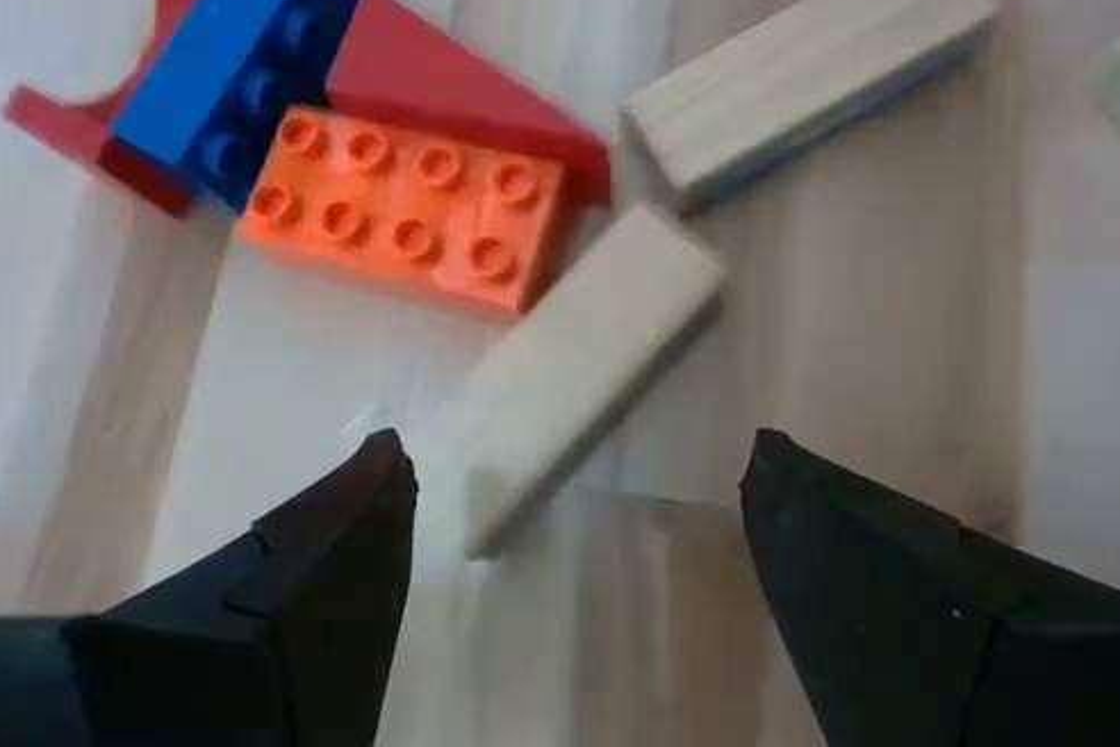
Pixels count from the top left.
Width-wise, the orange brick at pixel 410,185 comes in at 0.032 m.
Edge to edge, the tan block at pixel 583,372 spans 0.027 m.
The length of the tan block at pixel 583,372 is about 0.067 m.
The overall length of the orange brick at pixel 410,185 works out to 0.065 m.
